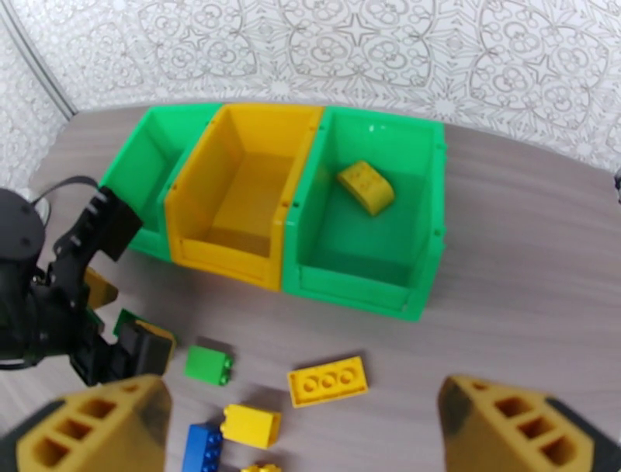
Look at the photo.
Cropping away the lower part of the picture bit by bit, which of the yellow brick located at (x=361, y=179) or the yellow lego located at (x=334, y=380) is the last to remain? the yellow brick
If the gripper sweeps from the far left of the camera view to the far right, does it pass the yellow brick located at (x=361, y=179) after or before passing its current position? after
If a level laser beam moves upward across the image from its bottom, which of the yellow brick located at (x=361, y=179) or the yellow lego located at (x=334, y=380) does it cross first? the yellow lego
